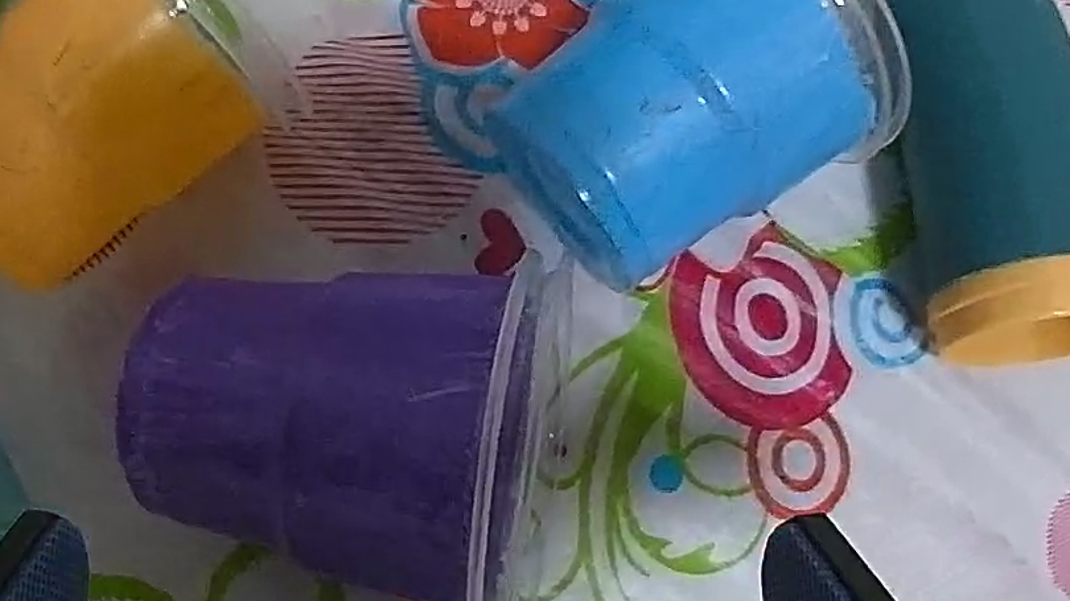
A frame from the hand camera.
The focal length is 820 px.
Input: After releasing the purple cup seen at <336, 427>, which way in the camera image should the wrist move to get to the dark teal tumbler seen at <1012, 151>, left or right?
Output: right
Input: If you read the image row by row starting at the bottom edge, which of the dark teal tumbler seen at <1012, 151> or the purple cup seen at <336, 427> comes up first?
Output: the purple cup
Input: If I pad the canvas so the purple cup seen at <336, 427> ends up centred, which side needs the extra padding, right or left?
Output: left
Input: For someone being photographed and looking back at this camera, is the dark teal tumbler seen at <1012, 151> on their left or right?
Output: left
